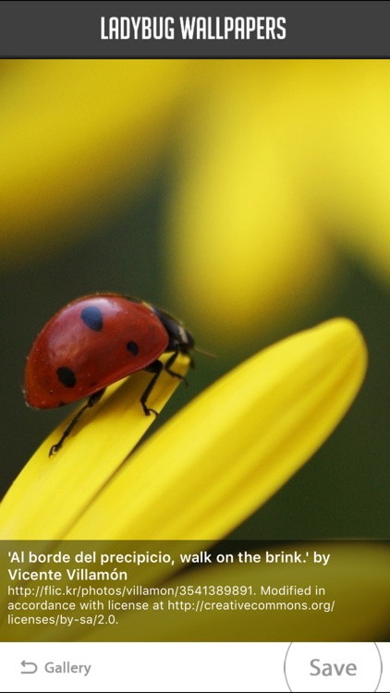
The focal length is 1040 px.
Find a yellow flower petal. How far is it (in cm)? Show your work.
Pixel: (234, 443)
Opposite edges: (65, 537), (361, 343)
Span in the image = √((361 − 65)² + (537 − 343)²) = 354 px
Real span ≈ 1.5 cm
Distance = focal length × real span ÷ span in the image = 1040 × 1.5 ÷ 354 = 4.4 cm
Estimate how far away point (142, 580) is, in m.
0.044
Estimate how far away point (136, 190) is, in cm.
4.5
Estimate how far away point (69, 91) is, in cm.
4.4
